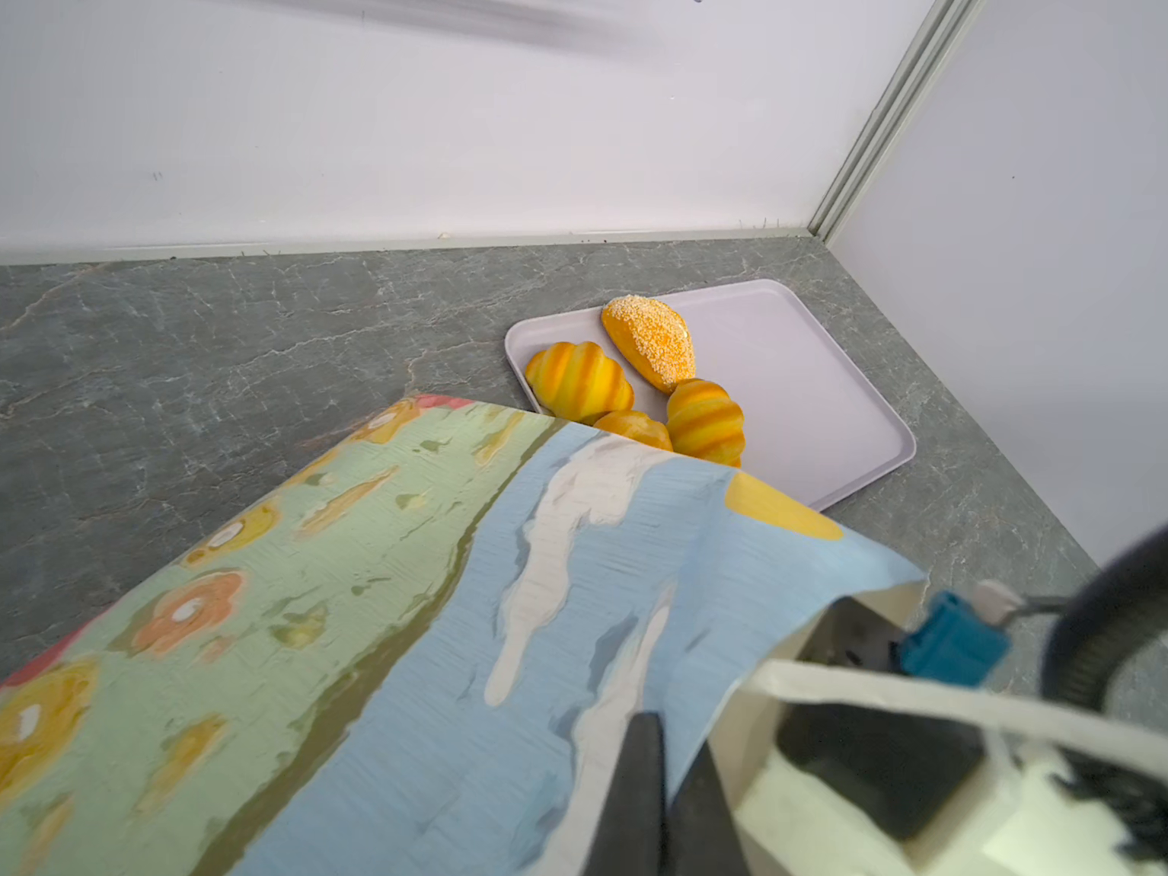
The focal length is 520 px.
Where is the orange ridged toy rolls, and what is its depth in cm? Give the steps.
Location: (578, 379)
Opposite edges: (545, 401), (619, 364)
Size in the image = sqrt((619 - 545)^2 + (401 - 364)^2) = 83 px
Real size ≈ 6.7 cm
Depth = focal length * real size / size in the image = 520 * 6.7 / 83 = 42.0 cm
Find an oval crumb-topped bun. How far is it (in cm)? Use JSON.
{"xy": [649, 340], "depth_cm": 46.9}
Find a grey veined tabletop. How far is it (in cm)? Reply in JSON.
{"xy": [150, 356], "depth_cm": 36.0}
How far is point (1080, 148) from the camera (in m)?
0.552
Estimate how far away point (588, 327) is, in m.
0.510
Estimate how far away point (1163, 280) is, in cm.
51.6
